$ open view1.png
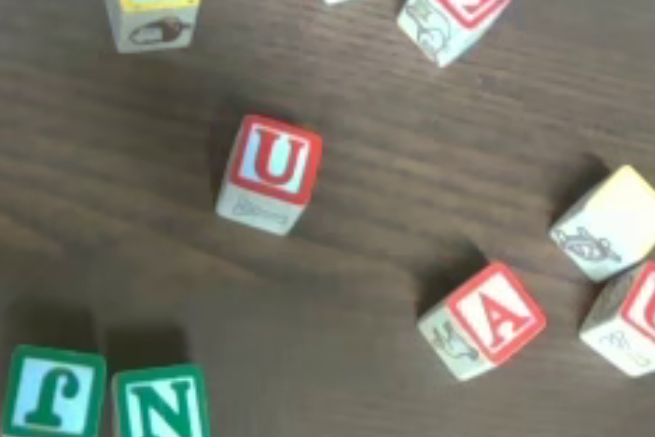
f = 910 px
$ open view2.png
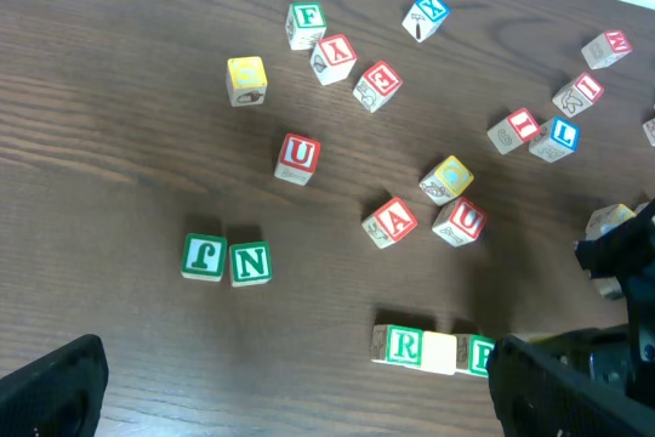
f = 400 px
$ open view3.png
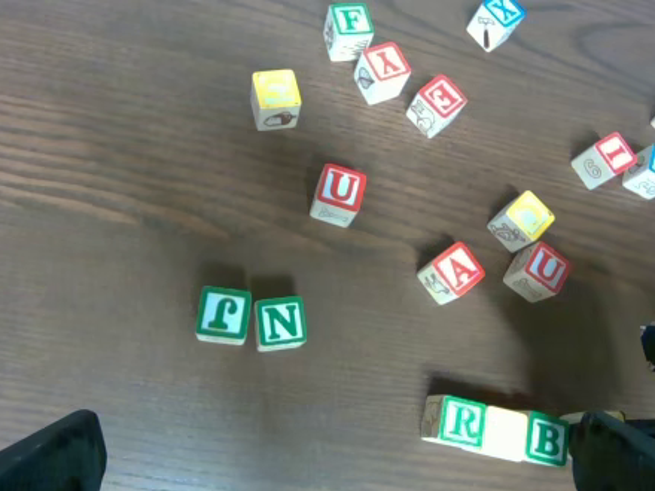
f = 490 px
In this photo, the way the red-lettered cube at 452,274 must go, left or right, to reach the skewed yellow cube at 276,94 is left.
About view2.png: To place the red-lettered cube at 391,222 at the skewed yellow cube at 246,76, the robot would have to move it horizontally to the left in the image.
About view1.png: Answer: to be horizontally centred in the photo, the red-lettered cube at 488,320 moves left.
